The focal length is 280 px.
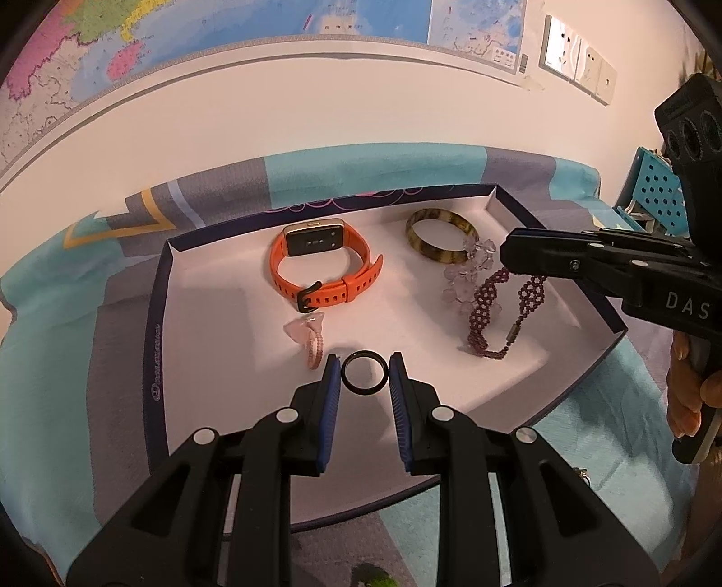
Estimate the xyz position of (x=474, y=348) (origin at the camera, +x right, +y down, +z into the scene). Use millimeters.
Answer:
(68, 35, 157)

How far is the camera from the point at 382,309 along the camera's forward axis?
0.562ft

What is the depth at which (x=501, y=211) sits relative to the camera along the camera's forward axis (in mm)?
243

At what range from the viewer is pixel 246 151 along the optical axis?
0.703 feet

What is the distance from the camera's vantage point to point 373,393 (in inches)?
5.18

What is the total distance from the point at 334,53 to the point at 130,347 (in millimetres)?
279

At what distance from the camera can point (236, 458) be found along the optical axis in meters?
0.063

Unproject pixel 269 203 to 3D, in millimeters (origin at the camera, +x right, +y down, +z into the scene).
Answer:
(-87, -81, 238)

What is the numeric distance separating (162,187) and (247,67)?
5.05 inches

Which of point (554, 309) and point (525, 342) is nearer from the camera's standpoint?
point (525, 342)

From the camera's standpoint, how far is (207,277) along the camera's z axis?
17.6 centimetres

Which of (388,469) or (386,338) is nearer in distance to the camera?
(388,469)

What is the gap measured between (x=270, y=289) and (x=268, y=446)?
12.5 cm

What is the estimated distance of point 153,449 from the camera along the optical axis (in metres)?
0.081

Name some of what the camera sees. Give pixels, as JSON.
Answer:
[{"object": "thin black ring", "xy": [361, 392]}, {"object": "purple bracelet", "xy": [485, 307]}, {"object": "pink ring", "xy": [312, 329]}, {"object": "blue perforated basket", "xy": [659, 198]}, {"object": "mottled bangle", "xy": [437, 256]}, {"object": "orange watch", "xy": [280, 267]}]

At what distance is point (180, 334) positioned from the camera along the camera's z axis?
0.482 ft

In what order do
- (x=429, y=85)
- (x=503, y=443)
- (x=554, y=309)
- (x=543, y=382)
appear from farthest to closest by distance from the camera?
(x=429, y=85) → (x=554, y=309) → (x=543, y=382) → (x=503, y=443)

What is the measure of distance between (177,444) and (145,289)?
12.9 cm
